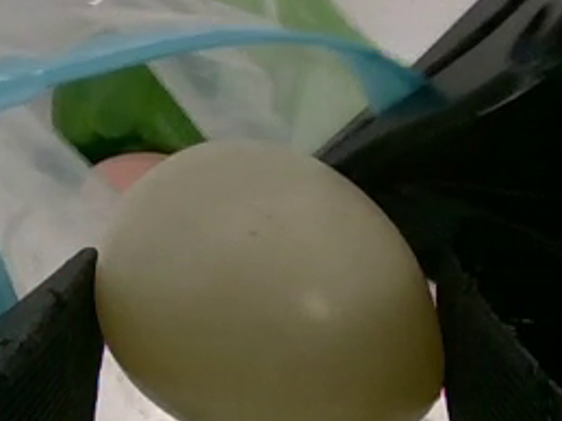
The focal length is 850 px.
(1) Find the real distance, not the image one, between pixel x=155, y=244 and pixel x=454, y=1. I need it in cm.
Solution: Straight line: 30.9 centimeters.
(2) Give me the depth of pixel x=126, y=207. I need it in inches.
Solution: Somewhere near 5.2 inches.
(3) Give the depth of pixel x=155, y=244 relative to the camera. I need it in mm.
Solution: Approximately 126 millimeters.
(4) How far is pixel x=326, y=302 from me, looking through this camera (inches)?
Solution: It's 4.8 inches away.
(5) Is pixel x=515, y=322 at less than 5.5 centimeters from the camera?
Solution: no
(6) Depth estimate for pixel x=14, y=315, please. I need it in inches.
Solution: About 4.4 inches.
